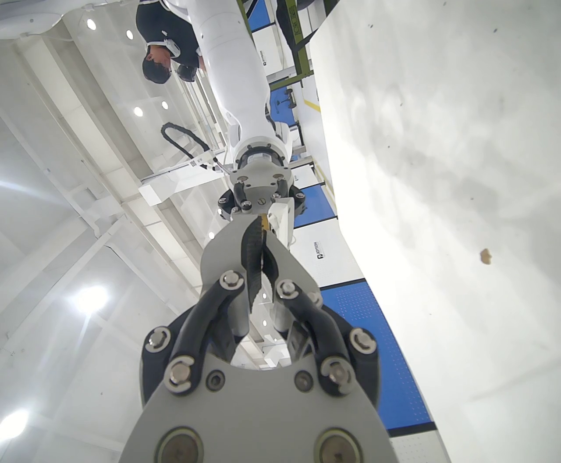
the surface at column 413, row 369 vs the surface at column 325, row 263 closest ... The surface at column 413, row 369
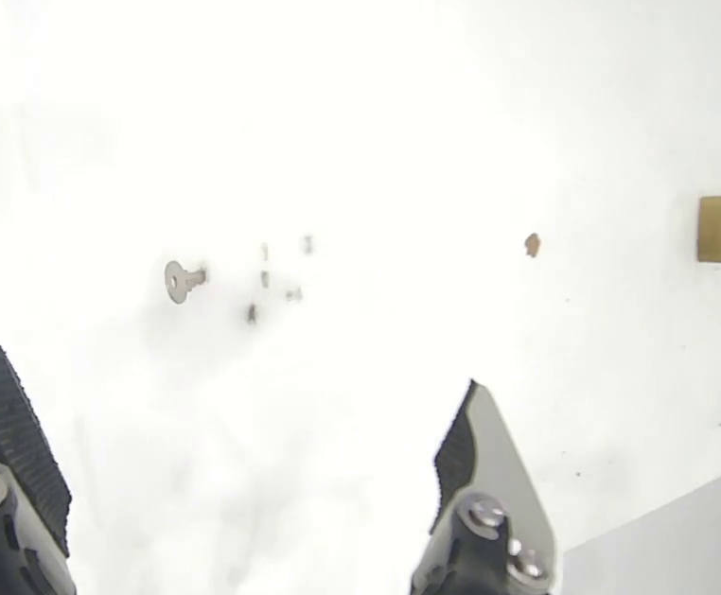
the small silver key located at column 180, row 277 vs the brown crumb located at column 530, row 242 closest ... The small silver key
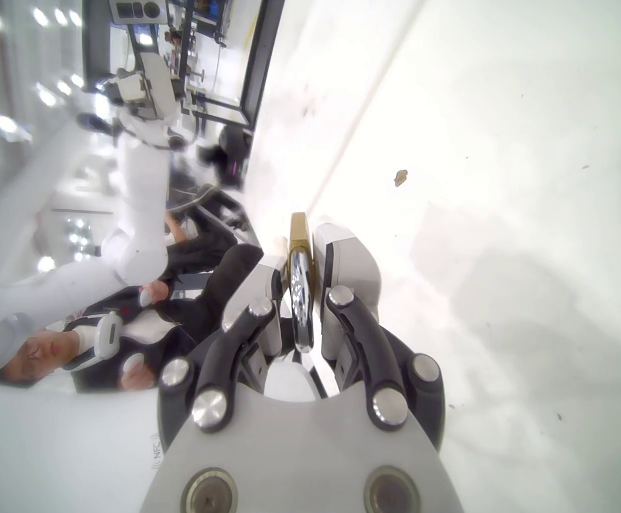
the surface at column 69, row 26 vs the brass padlock located at column 298, row 226 closest ... The brass padlock located at column 298, row 226
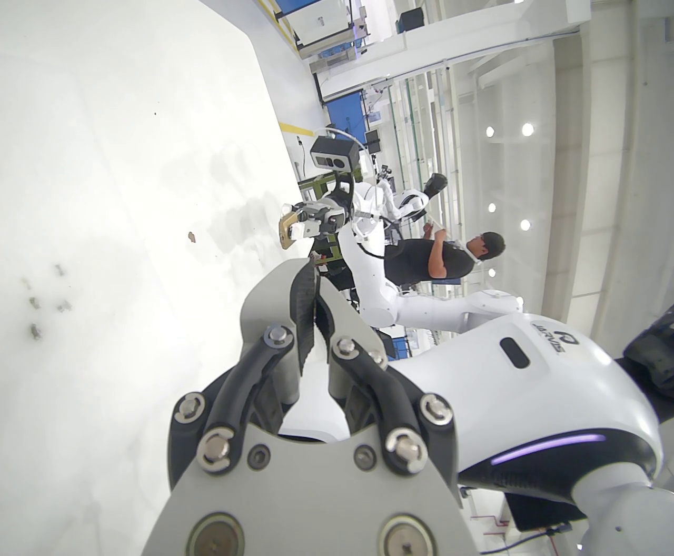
the surface at column 338, row 279 vs the surface at column 508, row 132 closest ... The surface at column 338, row 279
